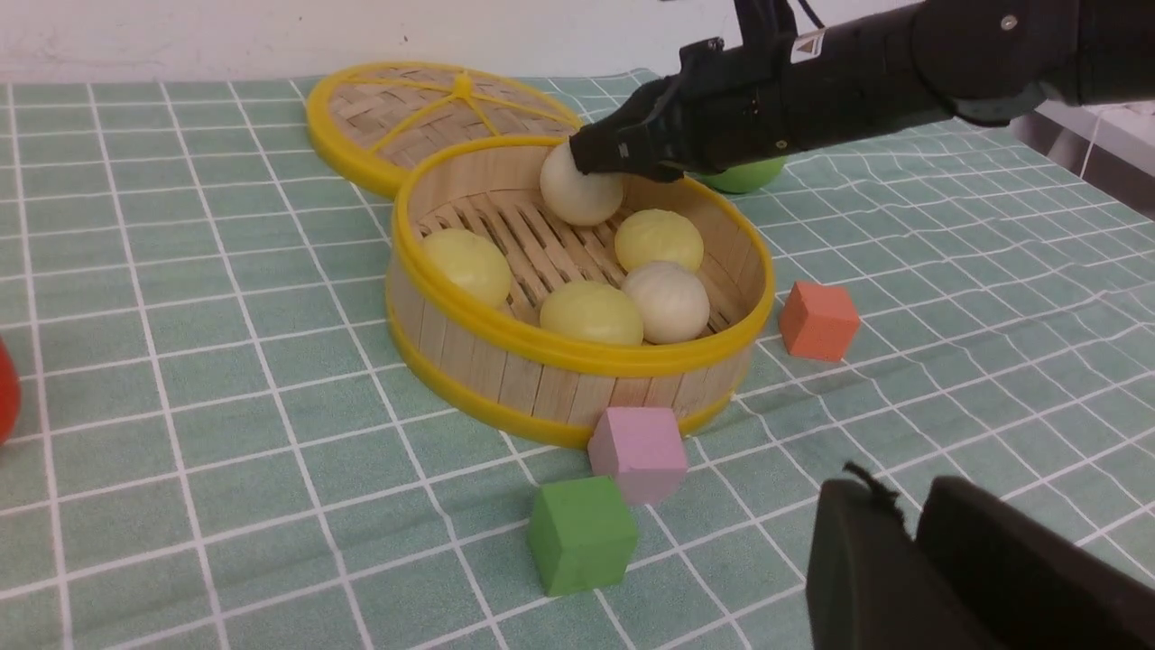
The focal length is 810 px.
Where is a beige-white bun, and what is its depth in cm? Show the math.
Position in the image: (577, 184)
Opposite edges: (542, 167), (615, 212)
Size in pixels = sqrt((615 - 542)**2 + (212 - 167)**2) = 86 px
Physical size ~ 5.5 cm
Distance from the camera = focal length * physical size / size in pixels = 810 * 5.5 / 86 = 51.8 cm
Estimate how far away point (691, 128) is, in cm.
42.8
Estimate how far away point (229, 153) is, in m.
0.558
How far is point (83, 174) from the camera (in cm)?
50.4
